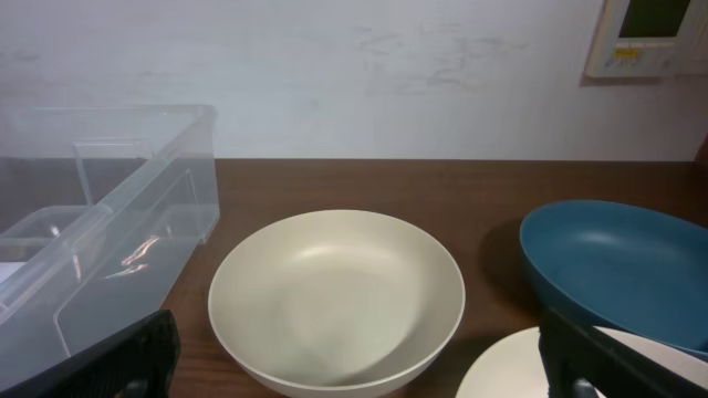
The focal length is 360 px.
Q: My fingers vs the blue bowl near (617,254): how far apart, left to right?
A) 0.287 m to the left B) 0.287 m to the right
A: B
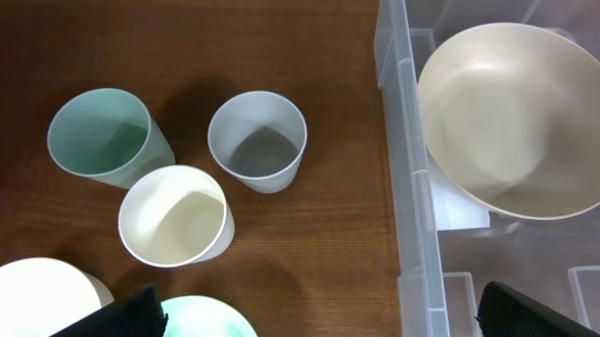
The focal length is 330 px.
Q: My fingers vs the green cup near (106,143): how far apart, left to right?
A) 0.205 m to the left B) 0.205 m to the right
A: A
